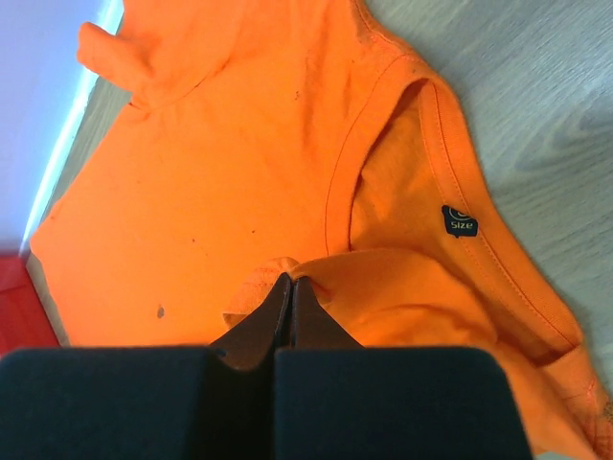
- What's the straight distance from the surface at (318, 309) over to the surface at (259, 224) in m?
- Around 0.179 m, point to point.
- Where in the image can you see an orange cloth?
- (231, 163)
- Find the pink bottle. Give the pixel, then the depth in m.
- This image doesn't seem to have a pink bottle in it.
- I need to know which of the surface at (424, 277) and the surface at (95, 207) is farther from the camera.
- The surface at (95, 207) is further.
